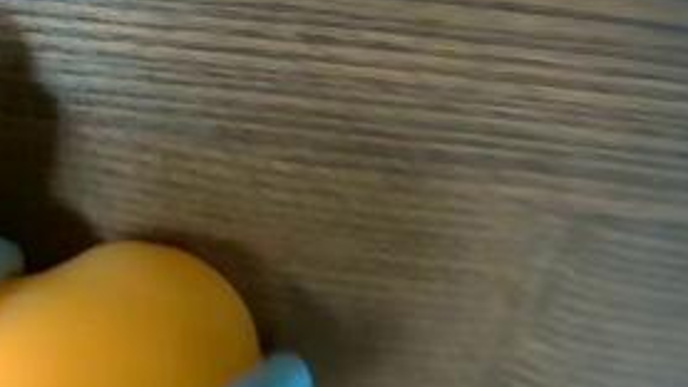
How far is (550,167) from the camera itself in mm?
110

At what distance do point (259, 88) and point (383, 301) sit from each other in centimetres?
3.6

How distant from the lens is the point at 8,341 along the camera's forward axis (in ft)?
0.296

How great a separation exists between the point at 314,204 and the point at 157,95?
0.026m

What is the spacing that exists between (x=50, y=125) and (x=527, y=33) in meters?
0.063

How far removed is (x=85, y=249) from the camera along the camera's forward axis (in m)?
0.113

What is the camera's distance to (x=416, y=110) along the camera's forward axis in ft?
0.349

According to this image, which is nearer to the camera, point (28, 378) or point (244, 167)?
point (28, 378)

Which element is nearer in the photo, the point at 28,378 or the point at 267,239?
the point at 28,378

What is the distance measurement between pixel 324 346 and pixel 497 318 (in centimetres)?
2.6

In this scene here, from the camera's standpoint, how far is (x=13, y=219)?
111 mm

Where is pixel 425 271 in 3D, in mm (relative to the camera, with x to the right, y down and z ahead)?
(11, 11, 116)

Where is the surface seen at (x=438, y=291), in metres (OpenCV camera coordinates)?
(0.013, 0.014, 0.117)

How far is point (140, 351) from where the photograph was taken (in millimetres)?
92

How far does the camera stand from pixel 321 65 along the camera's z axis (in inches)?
4.08

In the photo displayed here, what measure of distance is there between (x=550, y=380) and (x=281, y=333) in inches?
1.61

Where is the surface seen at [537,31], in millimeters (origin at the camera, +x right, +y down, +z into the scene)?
(23, -20, 102)

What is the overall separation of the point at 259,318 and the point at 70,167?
35 mm

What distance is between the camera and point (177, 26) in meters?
0.101

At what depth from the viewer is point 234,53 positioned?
4.04 inches
